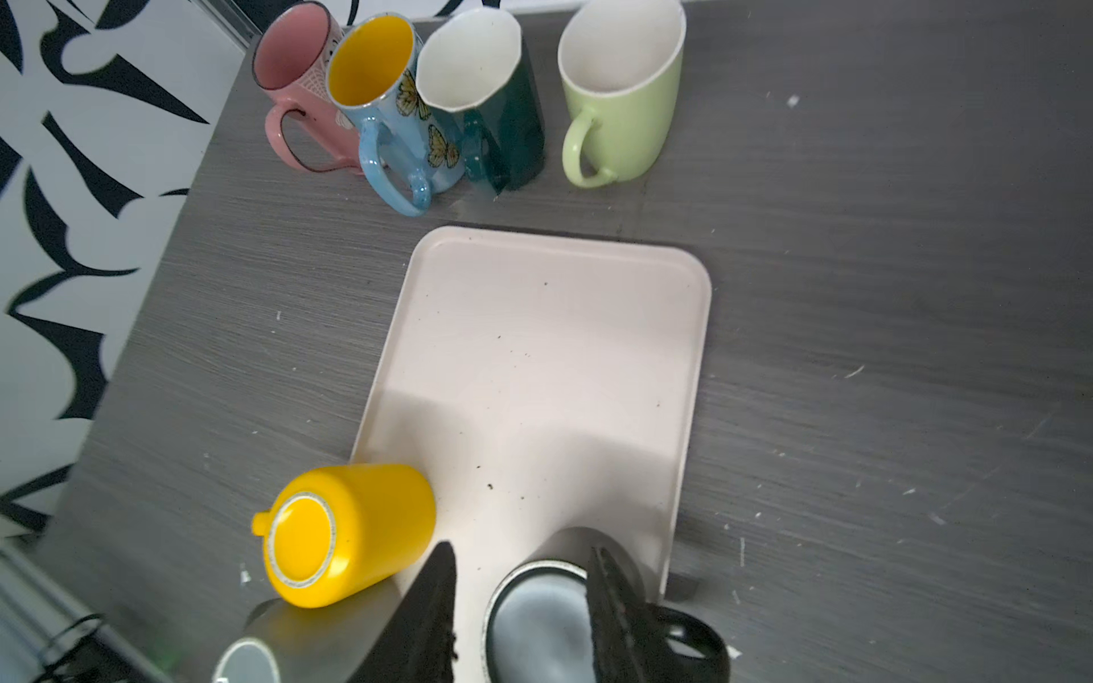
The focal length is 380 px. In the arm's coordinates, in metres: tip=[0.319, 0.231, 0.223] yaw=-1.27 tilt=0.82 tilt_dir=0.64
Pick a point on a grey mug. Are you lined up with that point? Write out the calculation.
Grey mug: pixel (308, 627)
Going straight down, the gripper lands at: (613, 498)
Gap right in the image ≈ -0.188 m
Gap up in the image ≈ -0.070 m
Image right, in the arm's axes = (cos(yaw), sin(yaw)) = (cos(-1.27), sin(-1.27)) = (0.296, -0.955)
Image up, in the arm's axes = (-sin(yaw), cos(yaw)) = (0.955, 0.296)
Move = gap right × image right + gap up × image up = -0.188 × (0.296, -0.955) + (-0.070) × (0.955, 0.296) = (-0.122, 0.159) m
Target = tip + move = (0.319, 0.231) + (-0.122, 0.159) = (0.197, 0.390) m
Distance to move = √((-0.122)² + 0.159²) = 0.200 m
Lined up (within 0.02 m)? 0.200 ≥ 0.02, so no
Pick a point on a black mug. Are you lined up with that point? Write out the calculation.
Black mug: pixel (536, 621)
Going straight down, the gripper lands at: (613, 498)
Gap right in the image ≈ -0.031 m
Gap up in the image ≈ -0.048 m
Image right, in the arm's axes = (cos(yaw), sin(yaw)) = (cos(-1.27), sin(-1.27)) = (0.296, -0.955)
Image up, in the arm's axes = (-sin(yaw), cos(yaw)) = (0.955, 0.296)
Move = gap right × image right + gap up × image up = -0.031 × (0.296, -0.955) + (-0.048) × (0.955, 0.296) = (-0.055, 0.015) m
Target = tip + move = (0.319, 0.231) + (-0.055, 0.015) = (0.264, 0.246) m
Distance to move = √((-0.055)² + 0.015²) = 0.057 m
Lined up (within 0.02 m)? 0.057 ≥ 0.02, so no
